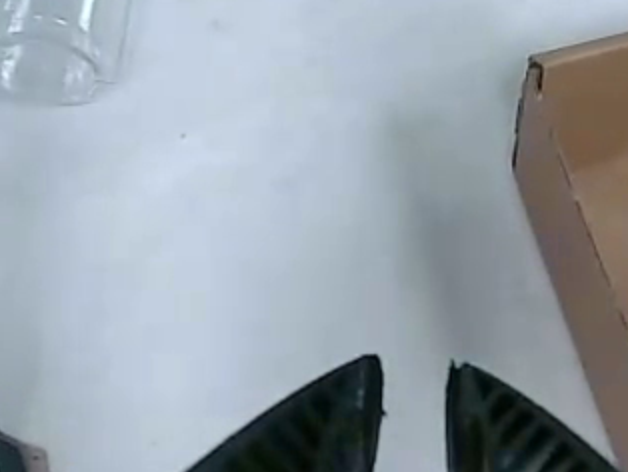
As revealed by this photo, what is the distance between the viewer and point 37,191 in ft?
0.992

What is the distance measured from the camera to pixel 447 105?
30.4 cm

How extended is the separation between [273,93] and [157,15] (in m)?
0.055

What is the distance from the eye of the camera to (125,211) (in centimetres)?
29.5

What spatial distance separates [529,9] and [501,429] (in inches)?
9.30

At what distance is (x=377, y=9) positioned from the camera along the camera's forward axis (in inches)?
12.91

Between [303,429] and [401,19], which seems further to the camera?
[401,19]

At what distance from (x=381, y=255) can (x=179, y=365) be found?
6.8cm

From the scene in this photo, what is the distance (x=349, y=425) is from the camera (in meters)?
0.123

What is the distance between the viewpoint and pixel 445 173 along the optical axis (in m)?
0.291

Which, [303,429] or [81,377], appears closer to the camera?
[303,429]

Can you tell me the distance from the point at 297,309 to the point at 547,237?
77 mm

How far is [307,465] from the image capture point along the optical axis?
11.3 centimetres

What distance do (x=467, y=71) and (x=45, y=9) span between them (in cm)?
15.2

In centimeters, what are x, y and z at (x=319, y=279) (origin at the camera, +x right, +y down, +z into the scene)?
(0.2, 1.3, 27.7)

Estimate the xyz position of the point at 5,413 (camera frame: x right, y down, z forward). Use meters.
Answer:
(-0.087, 0.050, 0.267)

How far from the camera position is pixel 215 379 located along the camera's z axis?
26.5 cm

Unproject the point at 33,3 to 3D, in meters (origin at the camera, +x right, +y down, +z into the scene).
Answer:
(-0.099, -0.083, 0.343)

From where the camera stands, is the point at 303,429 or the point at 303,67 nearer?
the point at 303,429

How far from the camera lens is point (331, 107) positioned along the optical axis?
30.8 centimetres

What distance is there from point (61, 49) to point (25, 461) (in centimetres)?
14.5
